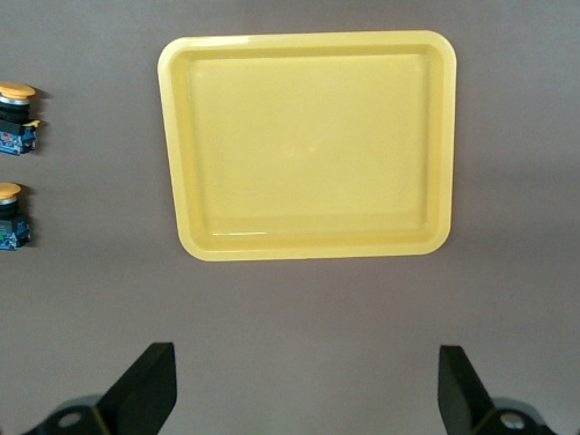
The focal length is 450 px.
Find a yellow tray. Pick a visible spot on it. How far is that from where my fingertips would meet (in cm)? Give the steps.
Where the fingertips would meet: pixel (312, 356), depth: about 16.4 cm
Yellow tray: pixel (309, 140), depth: about 54.4 cm
Forward = object depth - fingertip depth = 54.4 - 16.4 = 38.0 cm
Right of the fingertips: about -2.8 cm
Down from the fingertips: about -12.4 cm
Distance = sqrt(forward^2 + right^2 + down^2) = sqrt(38.0^2 + (-2.8)^2 + (-12.4)^2) = 40.1 cm
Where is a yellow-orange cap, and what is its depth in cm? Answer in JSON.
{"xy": [13, 90], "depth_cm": 49.9}
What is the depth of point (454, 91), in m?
0.507
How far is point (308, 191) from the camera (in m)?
0.561
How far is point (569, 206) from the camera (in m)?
0.569
